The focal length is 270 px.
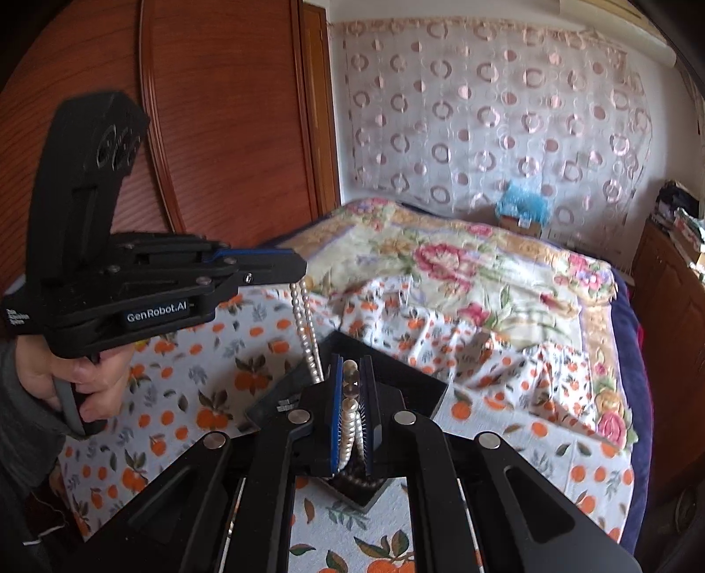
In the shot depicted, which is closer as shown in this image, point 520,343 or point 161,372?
point 161,372

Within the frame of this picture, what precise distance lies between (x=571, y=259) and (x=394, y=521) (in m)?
1.26

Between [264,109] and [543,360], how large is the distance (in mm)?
1276

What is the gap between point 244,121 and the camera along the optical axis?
2.672ft

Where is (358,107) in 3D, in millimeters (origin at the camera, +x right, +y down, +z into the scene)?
(60, -1472, 1738)

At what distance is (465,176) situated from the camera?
165.9cm

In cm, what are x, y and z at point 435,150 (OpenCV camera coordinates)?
(59.7, -104.1, 166.7)

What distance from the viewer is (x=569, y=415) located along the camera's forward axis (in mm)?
341

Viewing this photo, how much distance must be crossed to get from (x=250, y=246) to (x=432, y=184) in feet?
4.68

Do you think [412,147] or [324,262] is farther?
[412,147]

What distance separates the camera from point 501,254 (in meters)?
1.00

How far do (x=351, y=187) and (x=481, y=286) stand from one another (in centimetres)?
171.4

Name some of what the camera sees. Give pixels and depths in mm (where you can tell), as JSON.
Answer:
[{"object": "orange-print cloth", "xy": [185, 388], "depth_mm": 285}, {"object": "pearl necklace", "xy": [304, 326]}]

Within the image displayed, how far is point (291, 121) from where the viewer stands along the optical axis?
995 mm

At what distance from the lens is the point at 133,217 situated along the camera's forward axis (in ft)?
2.06

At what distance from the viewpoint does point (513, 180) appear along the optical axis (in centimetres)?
148.7

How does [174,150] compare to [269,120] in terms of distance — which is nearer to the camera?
[174,150]

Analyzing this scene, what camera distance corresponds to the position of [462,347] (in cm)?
63.8
